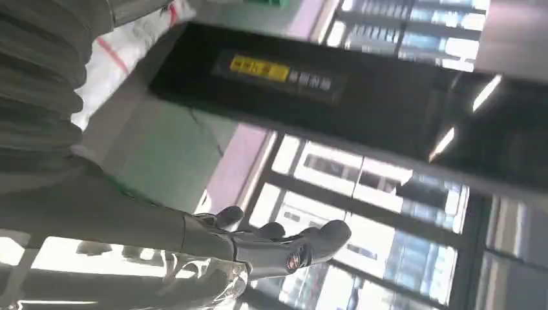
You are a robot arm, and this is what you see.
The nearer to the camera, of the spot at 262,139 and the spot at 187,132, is the spot at 187,132.
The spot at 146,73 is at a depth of 43.4 centimetres.
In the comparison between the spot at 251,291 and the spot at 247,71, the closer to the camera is the spot at 247,71.
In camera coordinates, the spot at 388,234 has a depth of 252.5 centimetres.
